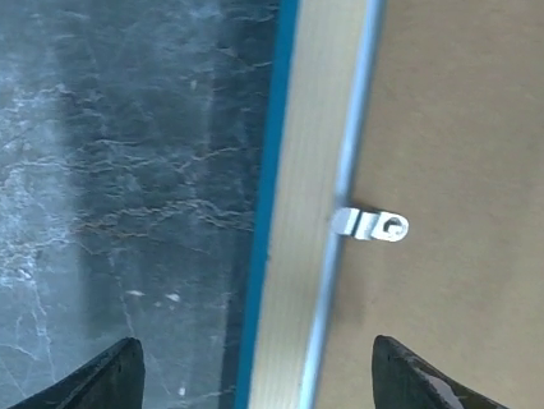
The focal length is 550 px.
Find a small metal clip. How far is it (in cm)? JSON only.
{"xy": [360, 224], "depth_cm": 15.3}
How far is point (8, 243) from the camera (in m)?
0.144
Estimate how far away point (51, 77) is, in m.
0.130
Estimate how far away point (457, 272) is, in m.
0.161
